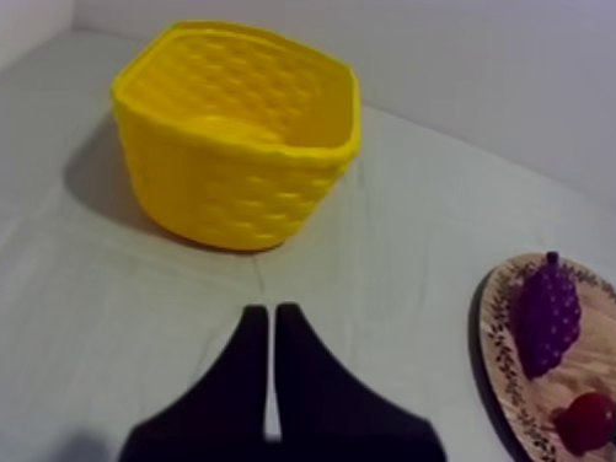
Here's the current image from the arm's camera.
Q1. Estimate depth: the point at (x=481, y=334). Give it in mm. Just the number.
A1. 388

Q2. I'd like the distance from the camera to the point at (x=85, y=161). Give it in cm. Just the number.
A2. 42.2

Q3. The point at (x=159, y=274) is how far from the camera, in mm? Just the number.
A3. 351

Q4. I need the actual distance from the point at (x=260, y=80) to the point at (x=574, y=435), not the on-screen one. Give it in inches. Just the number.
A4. 18.4

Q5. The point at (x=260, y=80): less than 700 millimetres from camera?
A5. Yep.

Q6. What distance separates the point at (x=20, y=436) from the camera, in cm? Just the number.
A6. 22.2

